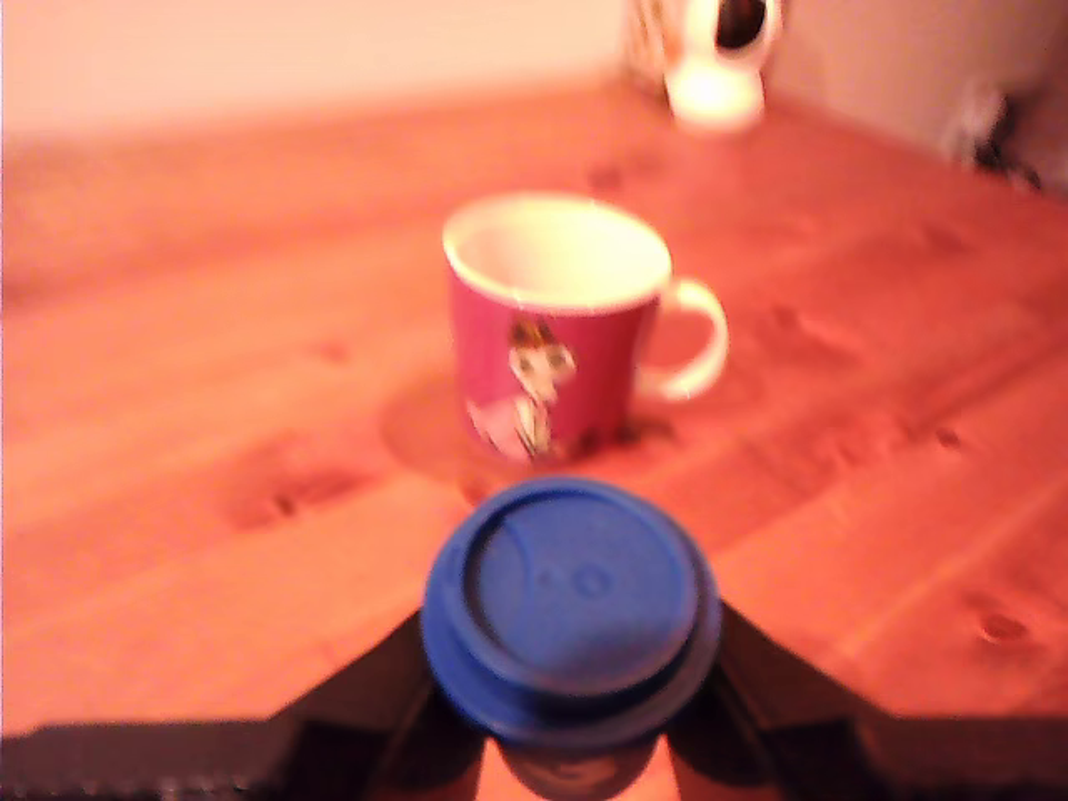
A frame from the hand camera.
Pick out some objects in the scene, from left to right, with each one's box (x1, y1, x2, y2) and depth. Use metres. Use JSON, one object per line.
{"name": "pink mug", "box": [442, 192, 728, 461], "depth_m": 0.319}
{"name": "white figurine", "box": [666, 0, 781, 132], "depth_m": 0.630}

